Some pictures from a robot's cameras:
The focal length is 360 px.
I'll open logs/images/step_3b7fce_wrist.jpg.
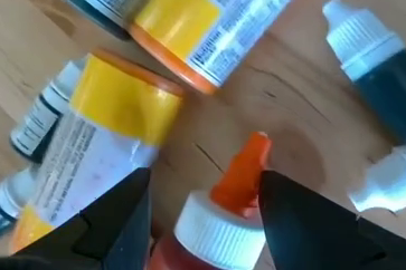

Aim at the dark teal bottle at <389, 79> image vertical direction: up
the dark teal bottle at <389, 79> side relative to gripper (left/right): right
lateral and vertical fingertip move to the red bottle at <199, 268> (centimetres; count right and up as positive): [-0.4, -1.6]
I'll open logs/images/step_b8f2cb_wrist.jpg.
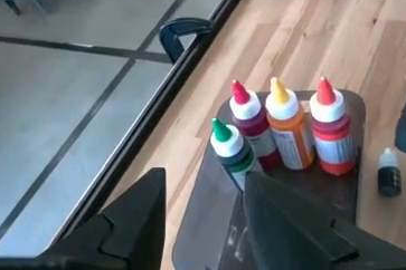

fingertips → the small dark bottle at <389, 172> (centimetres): 29.7
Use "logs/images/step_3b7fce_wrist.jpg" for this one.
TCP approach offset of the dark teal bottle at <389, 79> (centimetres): 0.9
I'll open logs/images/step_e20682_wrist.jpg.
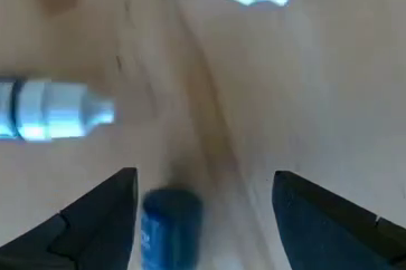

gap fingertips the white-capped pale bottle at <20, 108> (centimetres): 5.9
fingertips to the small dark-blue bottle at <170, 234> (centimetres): 1.9
